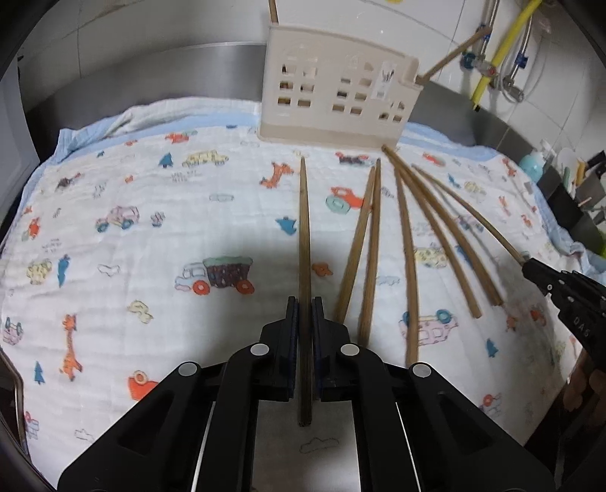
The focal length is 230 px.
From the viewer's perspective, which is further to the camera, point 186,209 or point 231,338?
point 186,209

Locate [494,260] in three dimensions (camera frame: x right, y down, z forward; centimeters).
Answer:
(21.8, 1.8, 20.4)

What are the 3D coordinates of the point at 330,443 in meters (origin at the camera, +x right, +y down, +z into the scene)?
(0.014, 0.111, 0.094)

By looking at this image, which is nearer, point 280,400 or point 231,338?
point 280,400

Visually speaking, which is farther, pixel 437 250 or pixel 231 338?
pixel 437 250

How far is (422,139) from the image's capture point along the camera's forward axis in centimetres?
36.2

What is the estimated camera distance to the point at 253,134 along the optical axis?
0.865ft

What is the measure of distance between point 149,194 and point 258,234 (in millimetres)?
117

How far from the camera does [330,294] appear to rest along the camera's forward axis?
0.152m

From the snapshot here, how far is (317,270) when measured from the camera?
162 millimetres

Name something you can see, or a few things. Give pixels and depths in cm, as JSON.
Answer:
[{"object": "cartoon-print cloth", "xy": [132, 246], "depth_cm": 14.5}, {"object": "cream house-shaped holder", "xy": [336, 101], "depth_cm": 22.3}, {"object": "chopstick", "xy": [303, 235], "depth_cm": 17.8}]

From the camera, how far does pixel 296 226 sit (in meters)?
0.183

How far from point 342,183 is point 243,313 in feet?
0.517

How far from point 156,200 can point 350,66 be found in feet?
0.761

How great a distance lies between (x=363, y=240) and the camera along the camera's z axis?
185mm

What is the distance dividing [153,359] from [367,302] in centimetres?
14.4

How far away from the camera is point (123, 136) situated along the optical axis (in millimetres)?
234

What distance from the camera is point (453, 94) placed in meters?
0.330
